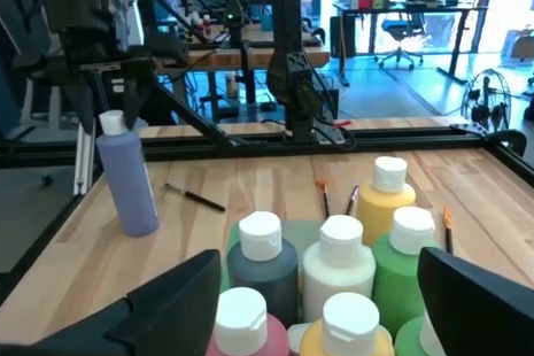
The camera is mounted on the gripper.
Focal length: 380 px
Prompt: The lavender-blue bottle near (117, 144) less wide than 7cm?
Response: Yes.

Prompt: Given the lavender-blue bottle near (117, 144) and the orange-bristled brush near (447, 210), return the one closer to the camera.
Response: The lavender-blue bottle.

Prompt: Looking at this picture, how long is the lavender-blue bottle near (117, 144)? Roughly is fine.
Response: 16cm.

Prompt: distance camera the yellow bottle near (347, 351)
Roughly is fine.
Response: 17cm.

